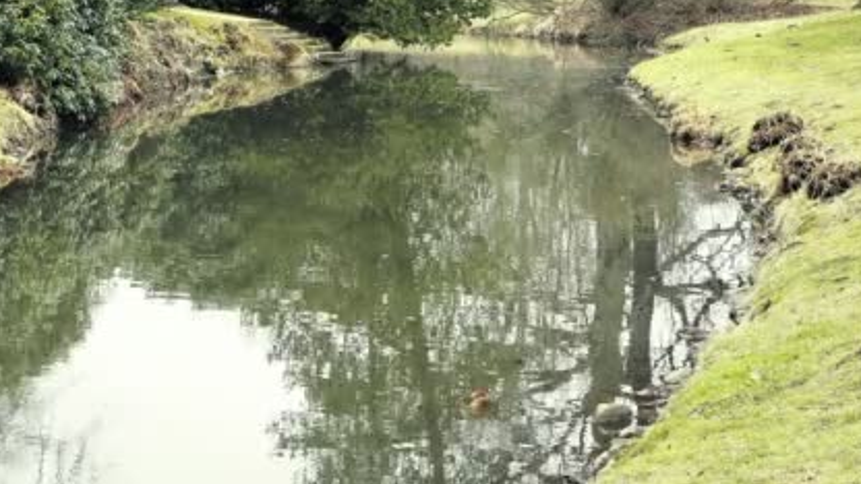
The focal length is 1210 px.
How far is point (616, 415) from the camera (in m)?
10.156
